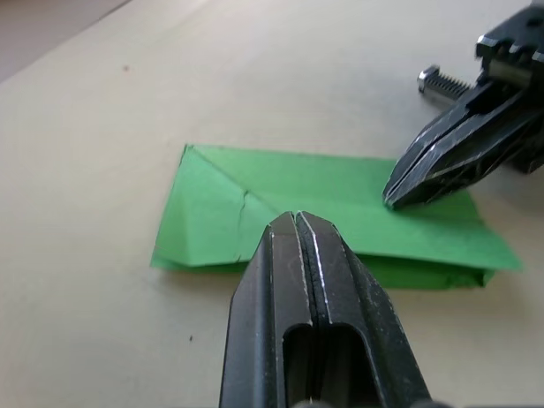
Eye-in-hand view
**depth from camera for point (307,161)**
0.169 m

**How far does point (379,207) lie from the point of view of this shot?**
0.154 m

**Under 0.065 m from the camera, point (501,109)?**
nope

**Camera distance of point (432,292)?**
0.136 m

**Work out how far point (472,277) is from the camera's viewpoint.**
0.140 m

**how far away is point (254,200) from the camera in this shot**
0.150 m

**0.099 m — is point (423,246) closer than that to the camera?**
nope

